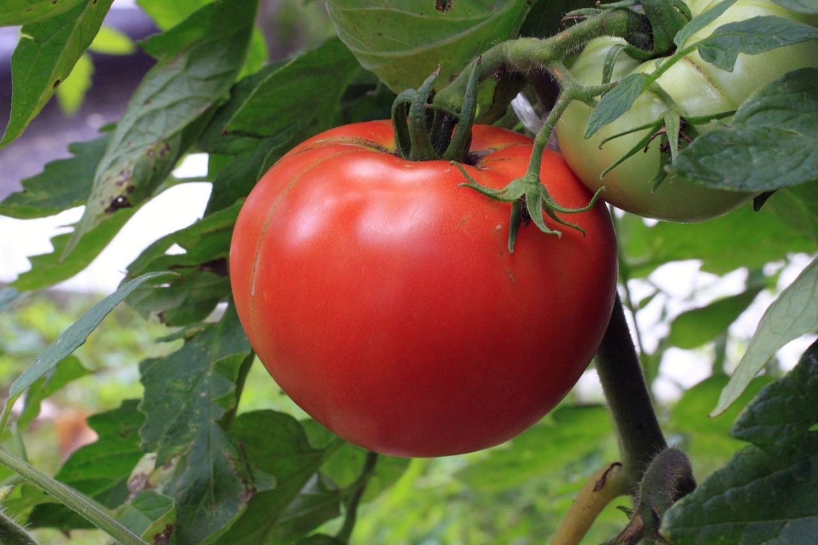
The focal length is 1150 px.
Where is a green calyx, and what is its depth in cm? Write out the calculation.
Pixel: (529, 204)
Opposite edges: (461, 184), (583, 230)
Size in the image = √((583 - 461)² + (230 - 184)²) = 130 px
Actual size ≈ 2.9 cm
Depth = focal length × actual size / size in the image = 1150 × 2.9 / 130 = 25.7 cm
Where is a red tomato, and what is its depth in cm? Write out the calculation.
Pixel: (416, 291)
Opposite edges: (233, 245), (599, 334)
Size in the image = √((599 - 233)² + (334 - 245)²) = 377 px
Actual size ≈ 8.8 cm
Depth = focal length × actual size / size in the image = 1150 × 8.8 / 377 = 26.8 cm
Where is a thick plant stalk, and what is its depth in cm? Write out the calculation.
Pixel: (627, 398)
Opposite edges: (618, 294), (640, 480)
Size in the image = √((640 - 618)² + (480 - 294)²) = 187 px
Actual size ≈ 5.2 cm
Depth = focal length × actual size / size in the image = 1150 × 5.2 / 187 = 32.0 cm
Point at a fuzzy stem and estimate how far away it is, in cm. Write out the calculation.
Pixel: (540, 51)
Opposite edges: (434, 99), (637, 15)
Size in the image = √((637 - 434)² + (99 - 15)²) = 220 px
Actual size ≈ 5.1 cm
Depth = focal length × actual size / size in the image = 1150 × 5.1 / 220 = 26.7 cm
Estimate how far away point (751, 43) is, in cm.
23.4
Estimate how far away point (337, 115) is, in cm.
36.7
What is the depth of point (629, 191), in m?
0.262
